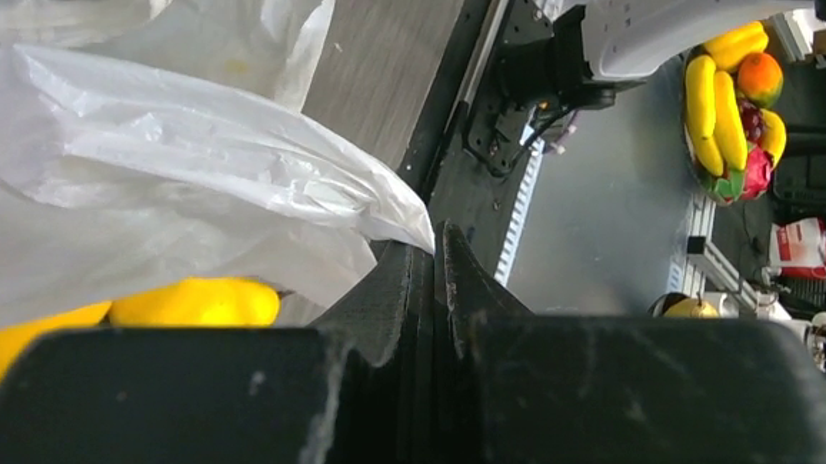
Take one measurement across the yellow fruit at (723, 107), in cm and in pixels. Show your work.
True span ≈ 14.2 cm
Endpoints: (716, 74), (737, 170)
Span in pixels = √((737 - 716)² + (170 - 74)²) = 98 px
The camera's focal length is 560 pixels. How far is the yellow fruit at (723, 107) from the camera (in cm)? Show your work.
Distance = focal length × true span / span in pixels = 560 × 14.2 / 98 = 81.1 cm
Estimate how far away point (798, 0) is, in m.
0.264
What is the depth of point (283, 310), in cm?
39.1
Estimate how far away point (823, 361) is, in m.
0.910
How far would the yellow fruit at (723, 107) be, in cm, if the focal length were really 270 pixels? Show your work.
Distance = focal length × true span / span in pixels = 270 × 14.2 / 98 = 39.1 cm
